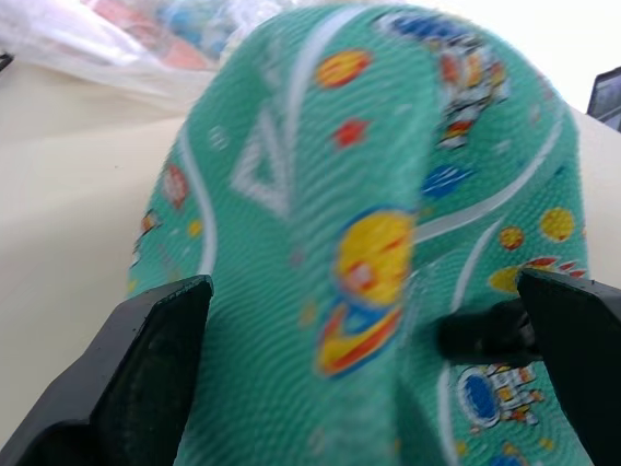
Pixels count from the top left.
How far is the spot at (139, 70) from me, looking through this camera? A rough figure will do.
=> It's 14 inches away.
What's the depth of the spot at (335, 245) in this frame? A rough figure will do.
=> Close to 3 inches.
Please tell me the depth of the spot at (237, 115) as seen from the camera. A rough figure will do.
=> Roughly 4 inches from the viewpoint.
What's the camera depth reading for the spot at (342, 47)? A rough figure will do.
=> 3 inches or so.
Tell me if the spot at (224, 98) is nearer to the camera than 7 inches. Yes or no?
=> yes
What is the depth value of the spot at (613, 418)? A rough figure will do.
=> It's about 3 inches away.
